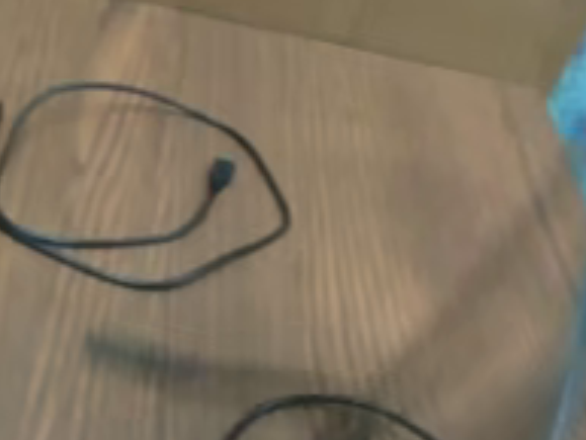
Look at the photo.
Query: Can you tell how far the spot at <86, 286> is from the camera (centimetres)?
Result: Approximately 62.1 centimeters
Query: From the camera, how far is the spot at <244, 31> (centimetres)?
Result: Approximately 93.0 centimeters
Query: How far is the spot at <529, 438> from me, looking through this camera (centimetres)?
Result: Approximately 63.1 centimeters
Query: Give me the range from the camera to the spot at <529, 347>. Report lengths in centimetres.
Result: Approximately 70.0 centimeters
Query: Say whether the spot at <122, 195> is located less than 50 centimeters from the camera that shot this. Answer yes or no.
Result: No
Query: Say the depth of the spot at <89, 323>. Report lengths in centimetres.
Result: Approximately 59.8 centimeters
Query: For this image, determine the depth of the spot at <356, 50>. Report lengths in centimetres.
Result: Approximately 96.3 centimeters
